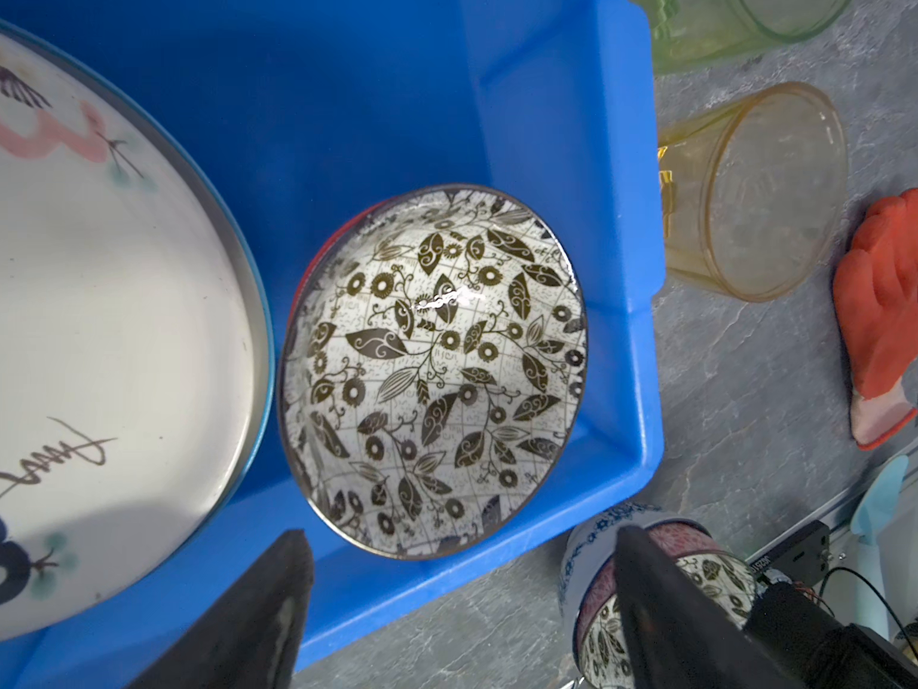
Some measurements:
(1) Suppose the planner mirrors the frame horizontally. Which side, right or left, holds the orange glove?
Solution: Left
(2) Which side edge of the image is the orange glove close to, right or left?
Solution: Right
